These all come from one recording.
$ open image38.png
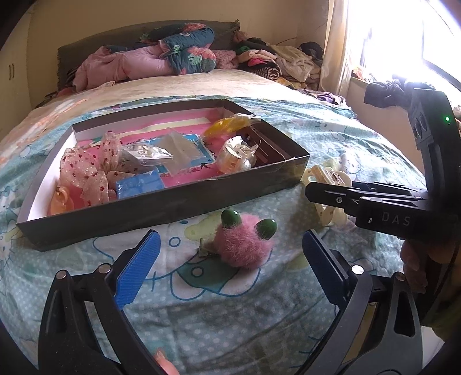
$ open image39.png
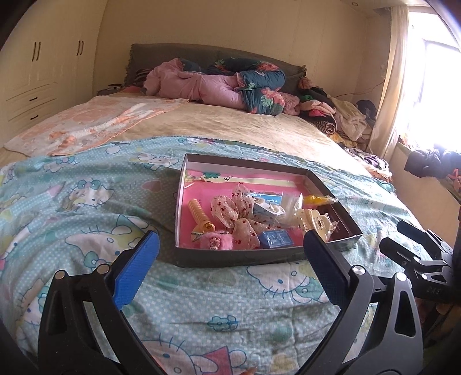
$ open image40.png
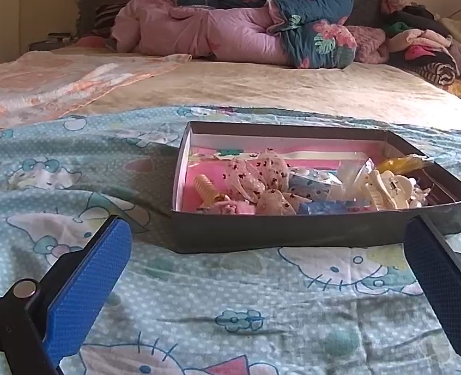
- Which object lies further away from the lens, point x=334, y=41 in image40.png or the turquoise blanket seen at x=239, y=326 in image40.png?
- Point x=334, y=41 in image40.png is farther.
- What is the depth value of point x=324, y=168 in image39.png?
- The depth is 54.8 cm.
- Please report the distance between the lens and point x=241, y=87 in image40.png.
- About 83.3 cm.
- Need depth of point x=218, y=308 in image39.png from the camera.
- Depth: 15.2 cm.
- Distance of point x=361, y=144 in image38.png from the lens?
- About 32.8 cm from the camera.
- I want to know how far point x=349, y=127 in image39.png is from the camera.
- Depth: 145.3 cm.
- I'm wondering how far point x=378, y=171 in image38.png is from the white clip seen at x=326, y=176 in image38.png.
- About 17.0 cm apart.
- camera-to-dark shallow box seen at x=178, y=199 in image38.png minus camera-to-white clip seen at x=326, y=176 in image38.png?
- Approximately -2.3 cm.
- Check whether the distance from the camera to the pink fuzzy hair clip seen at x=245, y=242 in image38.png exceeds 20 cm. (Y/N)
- N
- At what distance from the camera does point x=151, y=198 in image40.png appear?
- Somewhere near 33.1 cm.
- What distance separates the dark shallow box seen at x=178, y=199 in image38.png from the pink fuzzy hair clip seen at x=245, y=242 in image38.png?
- Roughly 5.7 cm in a straight line.
